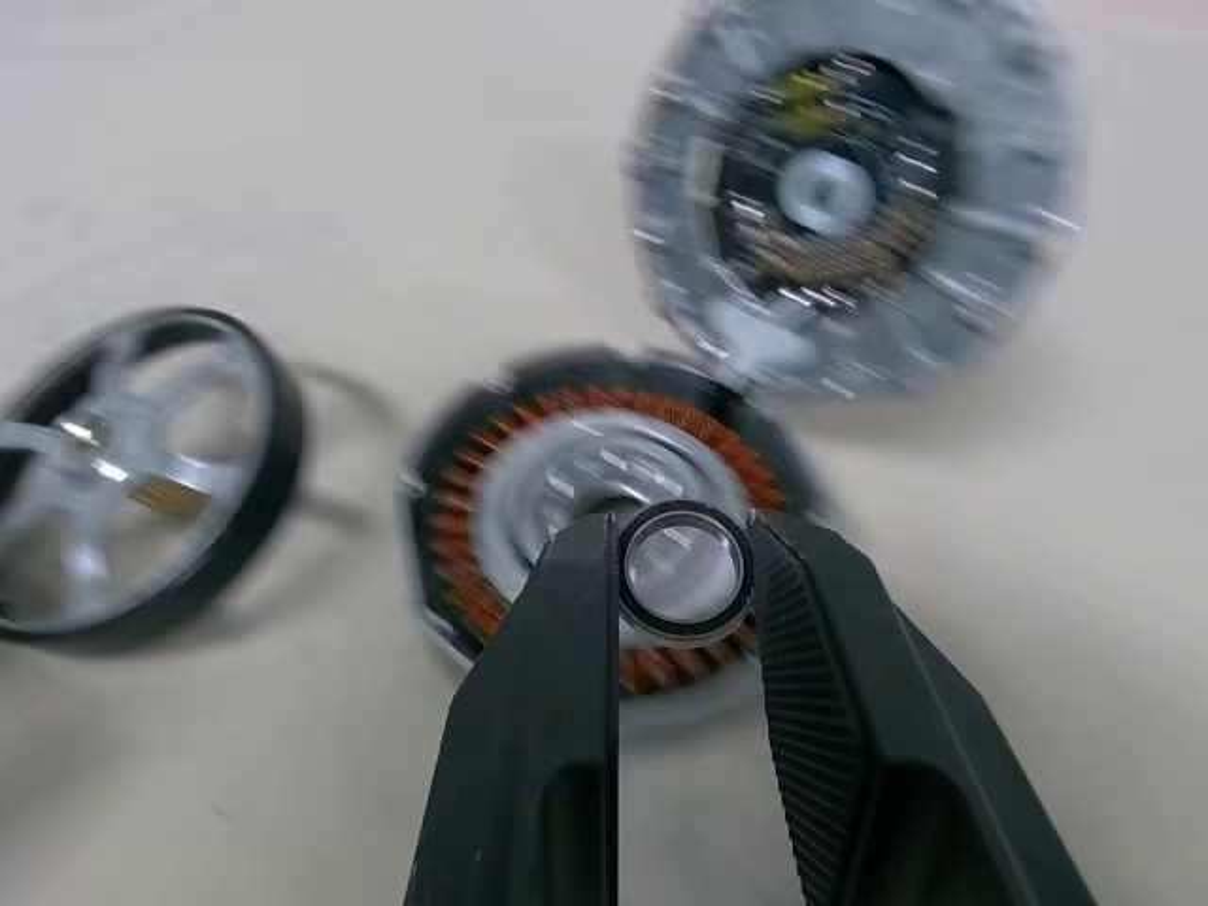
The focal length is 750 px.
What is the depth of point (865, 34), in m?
0.143
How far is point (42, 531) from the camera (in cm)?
17.7
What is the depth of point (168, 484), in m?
0.155
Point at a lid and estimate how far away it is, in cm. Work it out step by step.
Location: (850, 165)
Edges: (635, 198), (1059, 198)
Span in pixels = 1059 - 635 = 424 px
Actual span ≈ 8.7 cm
Depth = focal length * actual span / span in pixels = 750 * 8.7 / 424 = 15.4 cm
